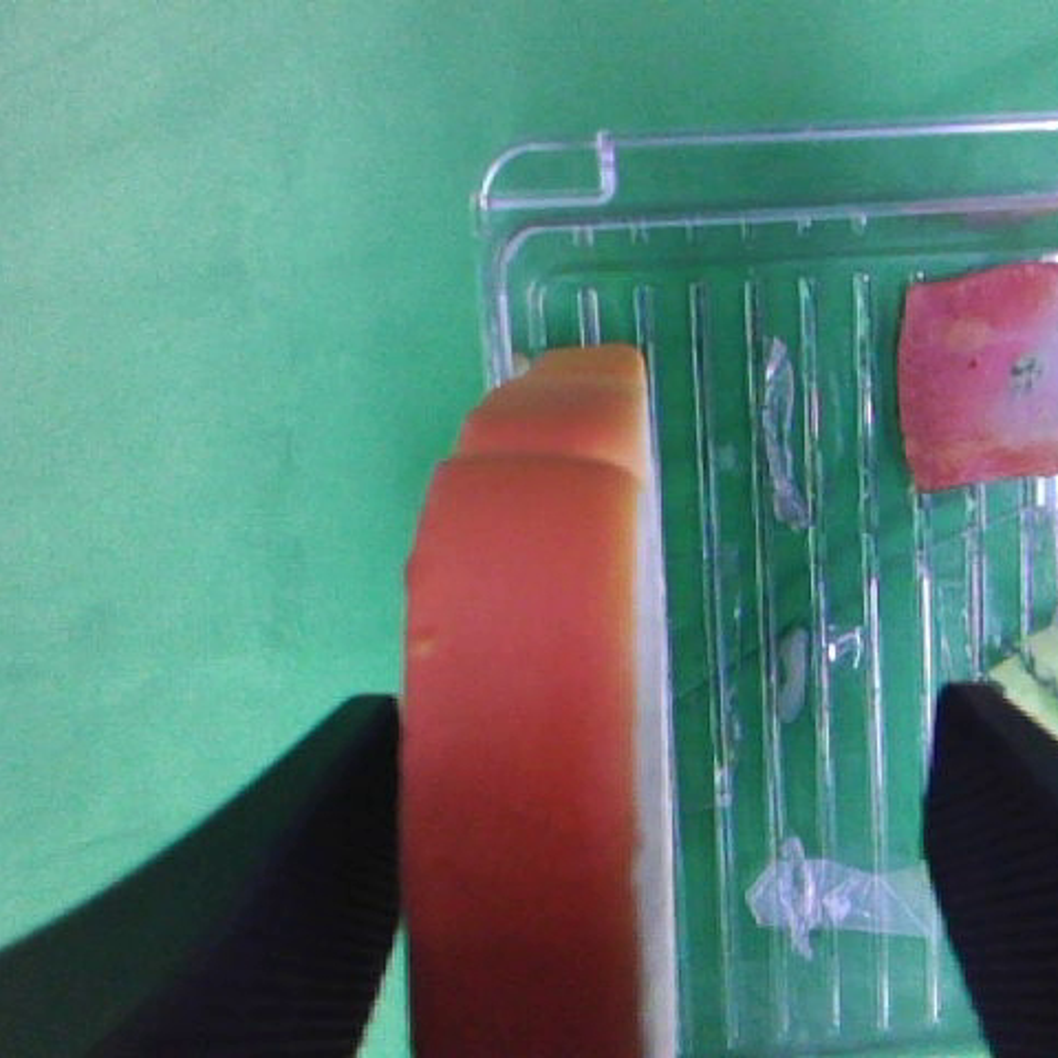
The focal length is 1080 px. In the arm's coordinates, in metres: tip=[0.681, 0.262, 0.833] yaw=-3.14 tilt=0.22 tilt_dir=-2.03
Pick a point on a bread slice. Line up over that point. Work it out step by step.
Bread slice: pixel (525, 728)
Where the gripper would land: (604, 556)
Error right in the image ~ -0.015 m
Error up in the image ~ 0.016 m (as if seen from straight overhead; perspective puts the point's pixel below the landing spot)
Image right, in the arm's axes = (cos(yaw), sin(yaw)) = (cos(-3.14), sin(-3.14)) = (-1.000, -0.002)
Image up, in the arm's axes = (-sin(yaw), cos(yaw)) = (0.002, -1.000)
Move = error right * image right + error up * image up = -0.015 * (-1.000, -0.002) + 0.016 * (0.002, -1.000) = (0.015, -0.016) m
Target = tip + move = (0.681, 0.262) + (0.015, -0.016) = (0.696, 0.246) m
Length of the move = sqrt(0.015**2 + (-0.016)**2) = 0.022 m
Lined up before moving (within 0.02 m)? 0.022 >= 0.02, so no
